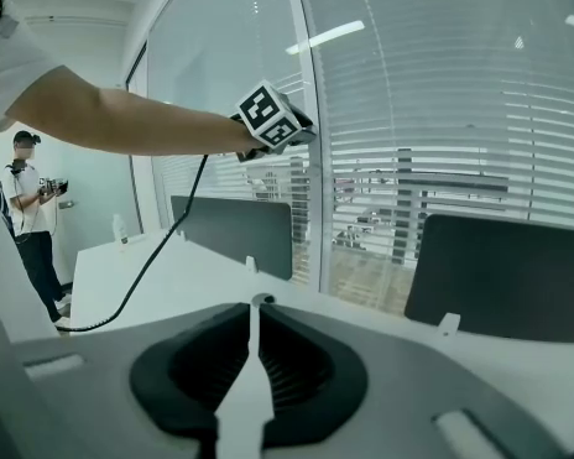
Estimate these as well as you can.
**Can you tell how far the spot at pixel (201, 56) is from the camera? Reply in plain English.**
The spot at pixel (201, 56) sits about 55.2 cm away.

**Which is the more distant of the spot at pixel (124, 165) and the spot at pixel (165, 304)? Reply in plain English.**
The spot at pixel (124, 165) is farther.

**How much distance separates the camera from the spot at pixel (240, 71)? Reply in plain English.**
Somewhere near 47.9 cm.

**How far back from the lens is the spot at pixel (229, 67)? Reply in plain English.**
I'd estimate 49.7 cm.

**Using depth, how far is the spot at pixel (201, 56) from the spot at pixel (335, 76)? Reply in plain English.**
I get 64.3 cm.

**If I'm looking through this camera, how far away is the spot at pixel (119, 209)? Reply in plain English.**
The depth is 167.1 cm.

**What's the camera's distance to the spot at pixel (335, 76)? Reply in plain English.**
Close to 36.1 cm.

